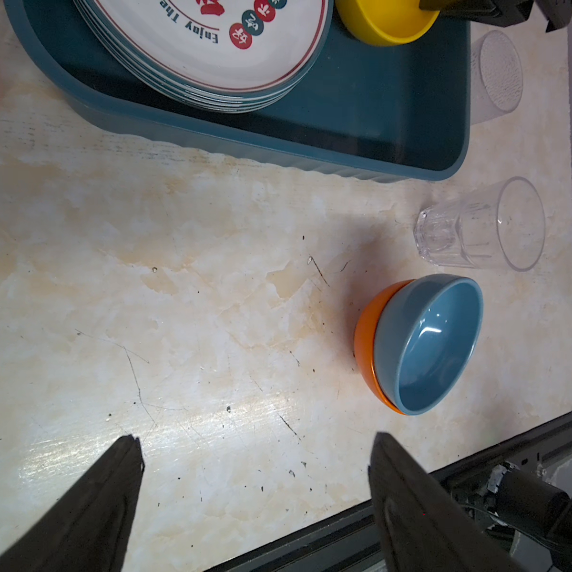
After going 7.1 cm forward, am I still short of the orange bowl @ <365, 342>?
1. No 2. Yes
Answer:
2
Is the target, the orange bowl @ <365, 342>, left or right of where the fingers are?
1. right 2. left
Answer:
1
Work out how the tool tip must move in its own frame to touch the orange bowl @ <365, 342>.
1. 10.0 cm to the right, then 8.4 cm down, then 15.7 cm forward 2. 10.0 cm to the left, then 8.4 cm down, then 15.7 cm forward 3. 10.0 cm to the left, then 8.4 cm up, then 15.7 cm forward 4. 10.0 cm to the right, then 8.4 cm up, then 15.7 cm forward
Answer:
1
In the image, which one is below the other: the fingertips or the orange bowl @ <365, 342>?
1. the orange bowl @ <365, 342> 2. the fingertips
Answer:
2
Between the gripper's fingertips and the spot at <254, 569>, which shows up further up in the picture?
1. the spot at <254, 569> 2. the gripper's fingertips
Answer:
2
